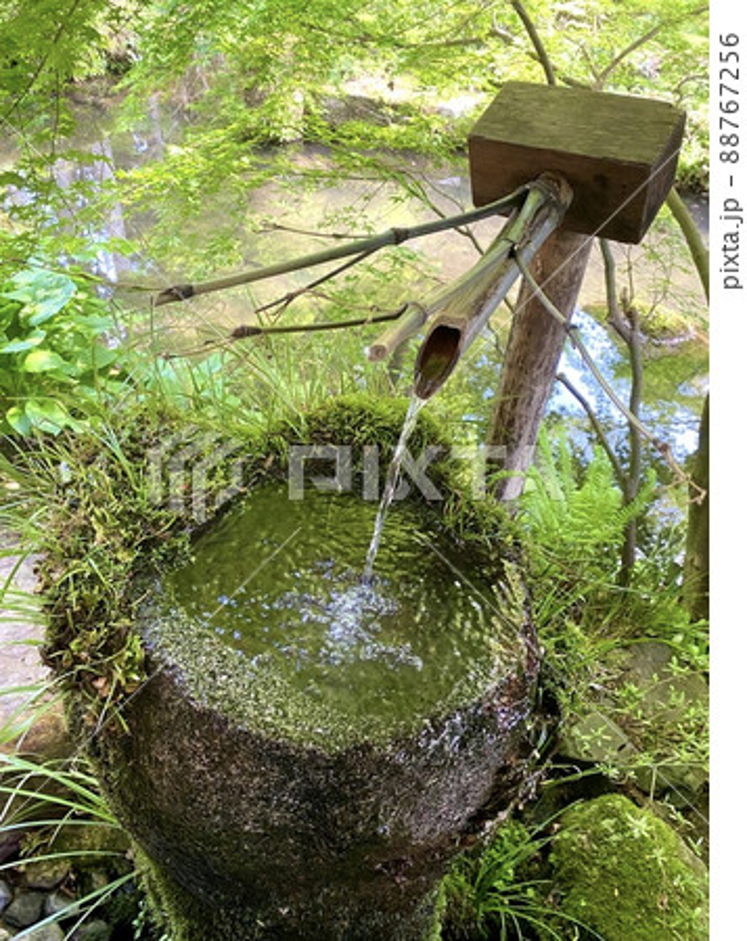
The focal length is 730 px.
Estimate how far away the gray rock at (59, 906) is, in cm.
216.8
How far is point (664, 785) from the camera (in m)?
2.754
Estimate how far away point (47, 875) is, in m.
2.215
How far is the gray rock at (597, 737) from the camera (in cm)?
250.1
